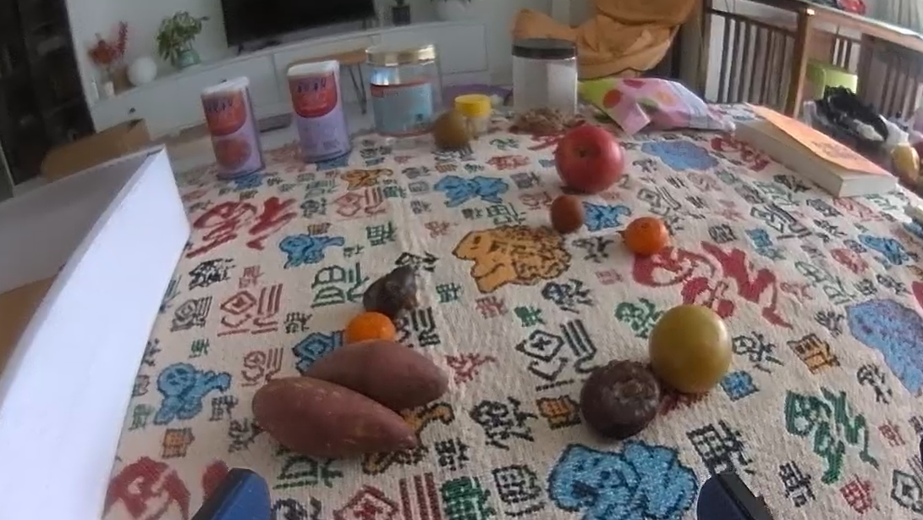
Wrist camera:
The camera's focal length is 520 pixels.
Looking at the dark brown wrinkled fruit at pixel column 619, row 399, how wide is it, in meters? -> 0.045 meters
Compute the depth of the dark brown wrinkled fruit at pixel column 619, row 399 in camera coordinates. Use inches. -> 10.4 inches
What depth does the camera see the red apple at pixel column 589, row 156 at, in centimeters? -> 46.5 centimeters
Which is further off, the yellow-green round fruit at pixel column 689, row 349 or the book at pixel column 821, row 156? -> the book
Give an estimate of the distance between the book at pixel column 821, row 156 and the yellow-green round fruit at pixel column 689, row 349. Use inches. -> 17.3 inches
